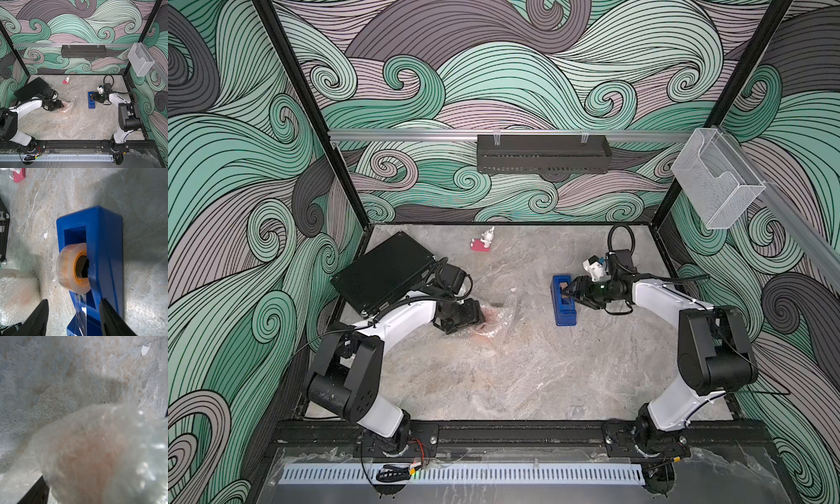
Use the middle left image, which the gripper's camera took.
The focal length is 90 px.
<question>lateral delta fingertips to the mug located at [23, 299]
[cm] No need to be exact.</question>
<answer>left by 12 centimeters</answer>
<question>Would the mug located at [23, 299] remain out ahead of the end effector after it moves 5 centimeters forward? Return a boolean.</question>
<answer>true</answer>
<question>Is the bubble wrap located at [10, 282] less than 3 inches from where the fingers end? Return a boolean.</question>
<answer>false</answer>
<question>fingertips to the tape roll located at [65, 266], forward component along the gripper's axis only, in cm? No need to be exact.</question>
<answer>approximately 1 centimeter</answer>
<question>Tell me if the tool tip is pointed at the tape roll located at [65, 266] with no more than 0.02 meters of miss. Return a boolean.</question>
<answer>false</answer>
